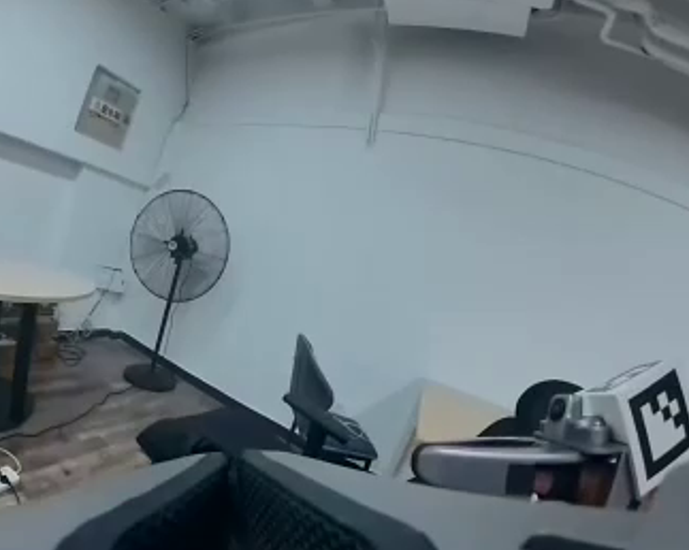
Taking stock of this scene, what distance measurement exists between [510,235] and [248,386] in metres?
1.87

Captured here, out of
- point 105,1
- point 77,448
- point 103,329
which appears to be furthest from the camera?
point 103,329

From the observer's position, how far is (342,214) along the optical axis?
2.07 m

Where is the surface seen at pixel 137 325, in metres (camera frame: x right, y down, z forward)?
(-1.770, 0.447, 2.371)

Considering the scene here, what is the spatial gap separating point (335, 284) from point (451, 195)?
0.86 meters

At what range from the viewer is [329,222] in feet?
6.85

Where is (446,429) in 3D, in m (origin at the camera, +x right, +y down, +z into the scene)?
(0.366, 0.506, 1.064)

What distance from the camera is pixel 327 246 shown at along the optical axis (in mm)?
2074

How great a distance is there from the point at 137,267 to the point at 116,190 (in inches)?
31.85

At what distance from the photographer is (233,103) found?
2.37 metres

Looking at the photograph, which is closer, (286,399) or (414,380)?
(286,399)

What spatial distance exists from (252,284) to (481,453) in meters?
2.10

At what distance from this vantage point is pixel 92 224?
78.39 inches

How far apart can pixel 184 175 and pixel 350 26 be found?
179.6 cm

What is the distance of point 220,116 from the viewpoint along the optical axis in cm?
238.8

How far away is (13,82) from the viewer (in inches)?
43.43

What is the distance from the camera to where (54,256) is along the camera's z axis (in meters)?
1.73

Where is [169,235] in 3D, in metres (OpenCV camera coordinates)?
(-1.166, -0.286, 1.950)

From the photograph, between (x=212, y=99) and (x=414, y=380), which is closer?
(x=414, y=380)

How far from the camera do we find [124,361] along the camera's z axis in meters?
2.03

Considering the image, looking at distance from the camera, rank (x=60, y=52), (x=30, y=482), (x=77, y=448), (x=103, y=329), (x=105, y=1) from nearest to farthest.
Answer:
1. (x=30, y=482)
2. (x=77, y=448)
3. (x=60, y=52)
4. (x=105, y=1)
5. (x=103, y=329)

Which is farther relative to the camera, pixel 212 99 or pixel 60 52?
pixel 212 99

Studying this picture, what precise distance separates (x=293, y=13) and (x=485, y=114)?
161.9 cm
